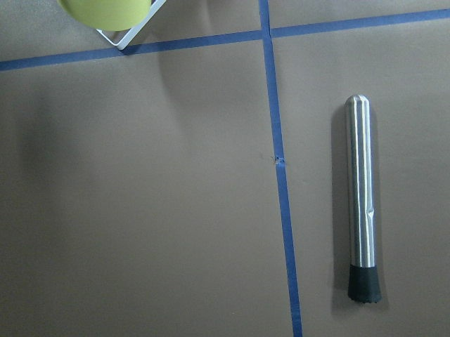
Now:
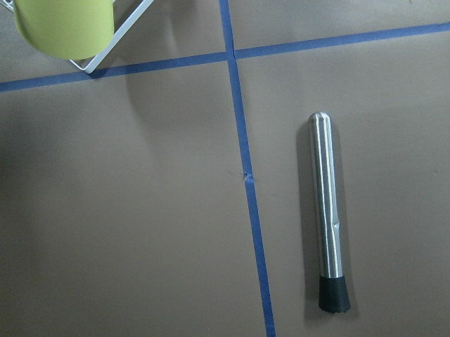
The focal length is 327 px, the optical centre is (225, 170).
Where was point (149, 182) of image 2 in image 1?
[178, 162]
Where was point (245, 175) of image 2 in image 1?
[276, 158]
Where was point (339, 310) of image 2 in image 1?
[370, 300]
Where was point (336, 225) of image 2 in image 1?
[370, 213]
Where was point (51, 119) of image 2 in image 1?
[82, 96]
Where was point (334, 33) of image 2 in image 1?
[376, 13]
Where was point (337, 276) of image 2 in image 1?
[369, 265]
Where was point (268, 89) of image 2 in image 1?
[304, 70]
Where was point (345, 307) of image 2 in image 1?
[376, 297]
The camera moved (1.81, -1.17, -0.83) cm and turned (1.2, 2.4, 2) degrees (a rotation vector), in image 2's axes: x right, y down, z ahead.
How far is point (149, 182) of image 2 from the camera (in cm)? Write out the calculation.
Match in image 1: (178, 162)
Lens distortion: small
Without the rotation = (178, 162) rotated by (-1.2, -2.4, -2) degrees = (164, 171)
Disparity in x = 164 - 149 = 15 px
Pixels from centre = 164 - 225 = -61 px
Depth = (focal length · move right - pixels from centre · move ahead) / disparity = (327 · 1.81 - (-61) · (-0.83)) / 15 = (591.87 - 50.63) / 15 = 541.24 / 15 = 36.1 cm
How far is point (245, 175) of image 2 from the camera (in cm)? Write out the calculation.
Match in image 1: (276, 158)
Lens distortion: small
Without the rotation = (276, 158) rotated by (-1.2, -2.4, -2) degrees = (262, 163)
Disparity in x = 262 - 245 = 17 px
Pixels from centre = 262 - 225 = 37 px
Depth = (focal length · move right - pixels from centre · move ahead) / disparity = (327 · 1.81 - 37 · (-0.83)) / 17 = (591.87 - (-30.71)) / 17 = 622.58 / 17 = 36.6 cm
